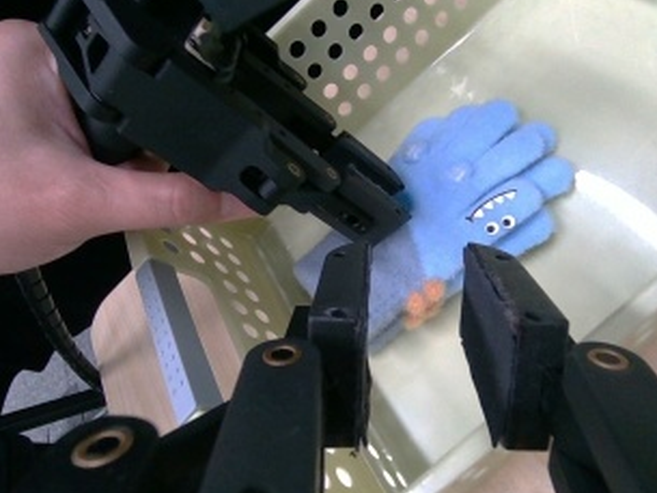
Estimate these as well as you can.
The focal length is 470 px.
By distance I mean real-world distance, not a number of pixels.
What is the distance between the spot at <324, 302> and the spot at <425, 80>, measured point to point? Tell me briefly.
They're about 239 millimetres apart.

The spot at <653, 315> or the spot at <272, 173>, farther from camera? Tell me briefly.
The spot at <272, 173> is the more distant one.

From the camera's point of view, is the spot at <130, 423> more than 30 millimetres away? (yes/no)
Yes.

The spot at <425, 80> and the spot at <487, 369>: which is further from the camera? Tell me briefly.
The spot at <425, 80> is the more distant one.

Work out how far the spot at <324, 302> is from the camera's viewpoint. Tell me briefly.
Approximately 77 millimetres.

What distance is the spot at <345, 377> from the camera at? Tell me briefly.
The camera is 73 millimetres from the spot at <345, 377>.

